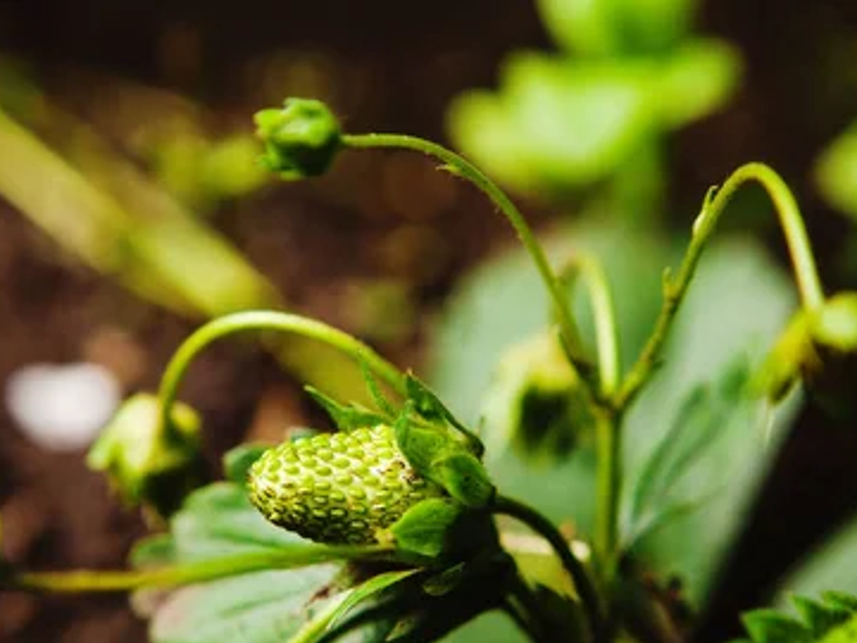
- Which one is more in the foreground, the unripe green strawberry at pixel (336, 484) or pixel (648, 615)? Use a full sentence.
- Checking the unripe green strawberry at pixel (336, 484) against pixel (648, 615), the one with less depth is the unripe green strawberry at pixel (336, 484).
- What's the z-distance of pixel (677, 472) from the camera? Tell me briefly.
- The camera sees pixel (677, 472) at a depth of 7.6 in.
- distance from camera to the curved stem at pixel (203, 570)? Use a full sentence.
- Measured from the camera, the curved stem at pixel (203, 570) is 6.7 in away.
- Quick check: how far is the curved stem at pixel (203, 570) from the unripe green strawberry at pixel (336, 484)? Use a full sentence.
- The vector from the curved stem at pixel (203, 570) to the unripe green strawberry at pixel (336, 484) has a length of 0.7 in.
